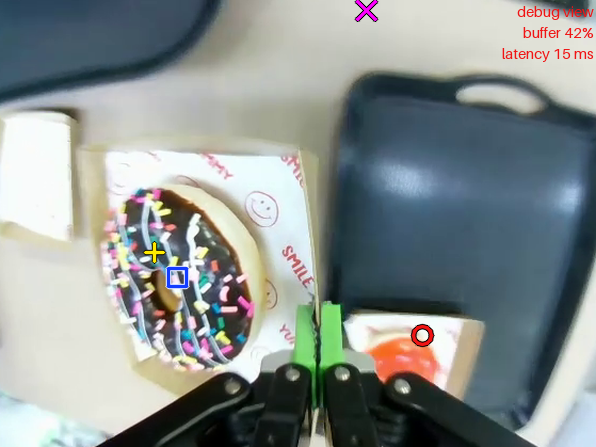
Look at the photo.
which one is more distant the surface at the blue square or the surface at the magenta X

For the surface at the blue square versus the surface at the magenta X, the deeper object is the surface at the magenta X.

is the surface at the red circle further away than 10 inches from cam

Yes

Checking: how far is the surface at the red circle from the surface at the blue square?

As the crow flies, the surface at the red circle to the surface at the blue square is 11 inches.

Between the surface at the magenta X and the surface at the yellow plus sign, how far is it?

The vector from the surface at the yellow plus sign to the surface at the magenta X has a length of 11 inches.

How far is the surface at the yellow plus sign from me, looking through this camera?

The distance from the camera to the surface at the yellow plus sign is 6 inches.

